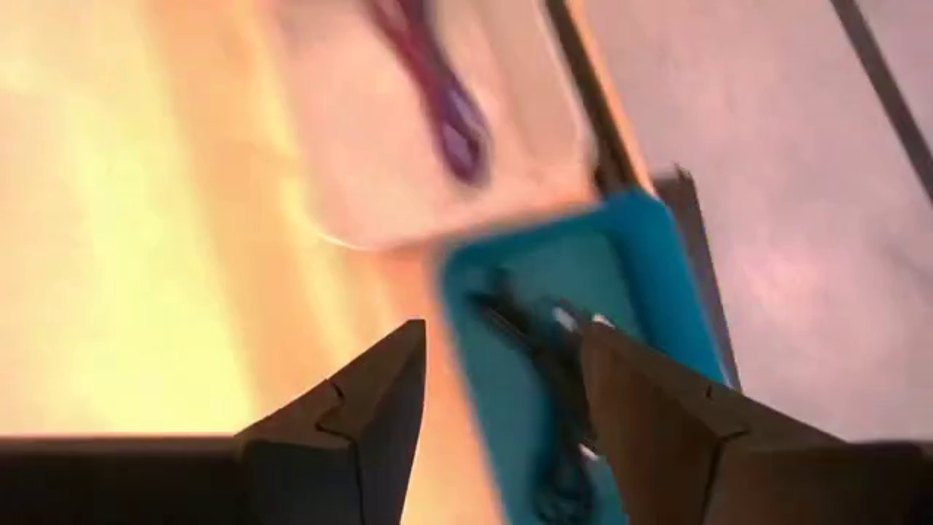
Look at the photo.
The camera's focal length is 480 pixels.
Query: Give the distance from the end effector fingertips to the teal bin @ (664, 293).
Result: About 182 mm
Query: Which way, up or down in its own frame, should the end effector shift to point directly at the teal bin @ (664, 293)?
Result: Down
